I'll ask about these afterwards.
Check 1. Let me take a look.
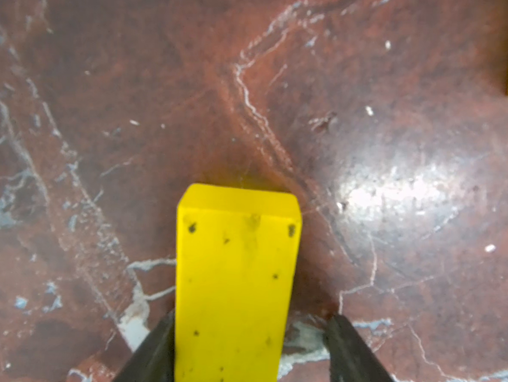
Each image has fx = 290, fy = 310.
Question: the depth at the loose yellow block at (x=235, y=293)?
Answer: 76mm

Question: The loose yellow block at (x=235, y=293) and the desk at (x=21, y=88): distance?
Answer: 75mm

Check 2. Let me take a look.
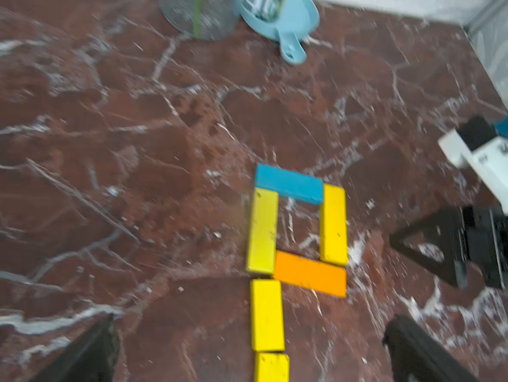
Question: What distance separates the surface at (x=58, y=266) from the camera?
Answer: 281mm

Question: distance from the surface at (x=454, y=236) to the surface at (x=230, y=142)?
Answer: 261mm

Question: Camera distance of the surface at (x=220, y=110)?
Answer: 393mm

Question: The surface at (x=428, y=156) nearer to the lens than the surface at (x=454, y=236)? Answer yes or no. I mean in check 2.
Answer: no

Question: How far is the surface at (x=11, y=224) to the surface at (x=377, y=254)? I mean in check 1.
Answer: 112mm

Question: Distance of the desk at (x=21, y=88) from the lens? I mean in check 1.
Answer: 74mm

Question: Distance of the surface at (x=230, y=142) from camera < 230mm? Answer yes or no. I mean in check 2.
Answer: no

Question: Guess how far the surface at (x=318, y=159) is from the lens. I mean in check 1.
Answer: 80mm

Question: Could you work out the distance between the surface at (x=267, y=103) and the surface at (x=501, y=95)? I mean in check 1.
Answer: 61mm

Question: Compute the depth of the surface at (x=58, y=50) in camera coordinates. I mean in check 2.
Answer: 356mm

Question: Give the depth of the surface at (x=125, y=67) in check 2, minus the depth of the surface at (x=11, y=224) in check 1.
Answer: 285mm

